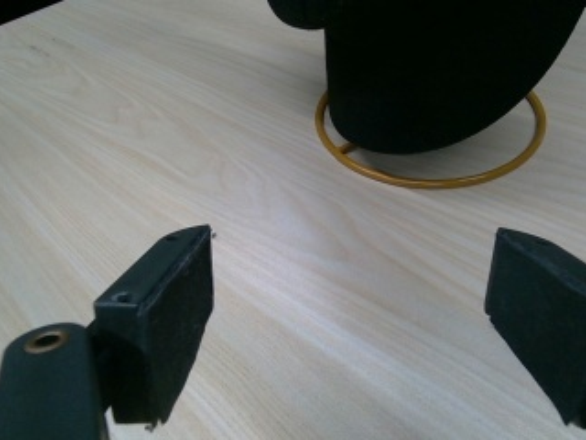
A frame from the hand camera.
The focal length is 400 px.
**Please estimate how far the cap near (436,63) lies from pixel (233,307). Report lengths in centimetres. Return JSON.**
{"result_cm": 15.3}

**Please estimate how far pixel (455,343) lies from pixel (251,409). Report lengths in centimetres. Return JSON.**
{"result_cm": 9.4}

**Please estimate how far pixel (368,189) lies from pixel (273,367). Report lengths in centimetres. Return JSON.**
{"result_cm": 12.1}

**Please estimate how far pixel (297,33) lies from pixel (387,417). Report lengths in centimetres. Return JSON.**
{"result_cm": 36.4}

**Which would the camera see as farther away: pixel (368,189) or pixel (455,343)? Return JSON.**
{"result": "pixel (368,189)"}

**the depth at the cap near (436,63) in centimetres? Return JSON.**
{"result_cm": 17.8}

